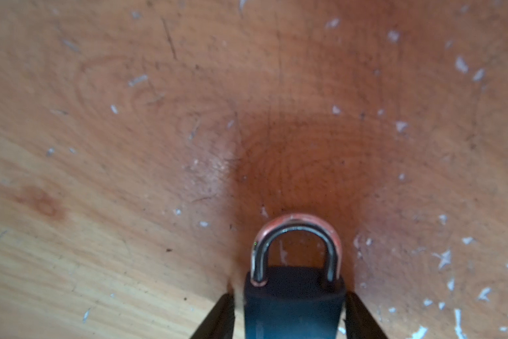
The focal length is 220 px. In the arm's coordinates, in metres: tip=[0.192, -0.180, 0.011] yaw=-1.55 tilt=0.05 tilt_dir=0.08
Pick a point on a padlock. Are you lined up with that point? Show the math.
Padlock: at (293, 297)
Spot straight below the gripper: (285, 306)
Error right in the image ~ 0.003 m
Error up in the image ~ 0.017 m
Image right, in the arm's axes = (cos(yaw), sin(yaw)) = (cos(-1.55), sin(-1.55)) = (0.021, -1.000)
Image up, in the arm's axes = (-sin(yaw), cos(yaw)) = (1.000, 0.021)
Move = error right * image right + error up * image up = 0.003 * (0.021, -1.000) + 0.017 * (1.000, 0.021) = (0.017, -0.003) m
Goal = tip + move = (0.192, -0.180) + (0.017, -0.003) = (0.209, -0.183) m
Distance to move = sqrt(0.017**2 + (-0.003)**2) = 0.017 m
Lined up (within 0.02 m)? 0.017 < 0.02, so yes
